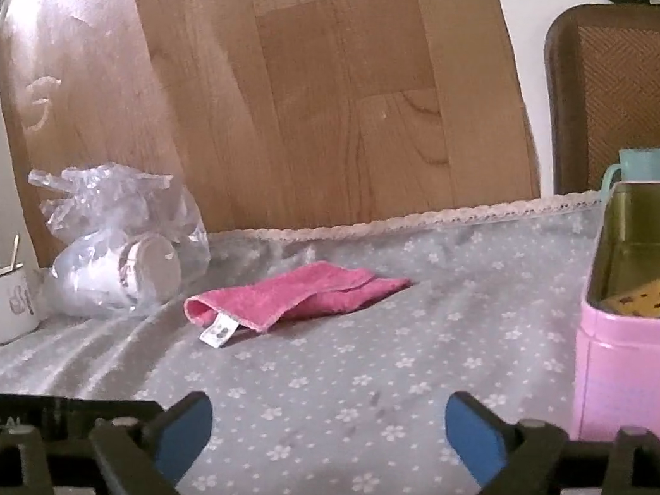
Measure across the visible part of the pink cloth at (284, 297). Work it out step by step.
Actual size ≈ 17.8 cm
Edges: (190, 320), (377, 276)
Size in the image = √((377 - 190)² + (320 - 276)²) = 192 px
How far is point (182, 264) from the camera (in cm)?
50.1
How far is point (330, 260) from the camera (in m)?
0.506
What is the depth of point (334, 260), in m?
0.504
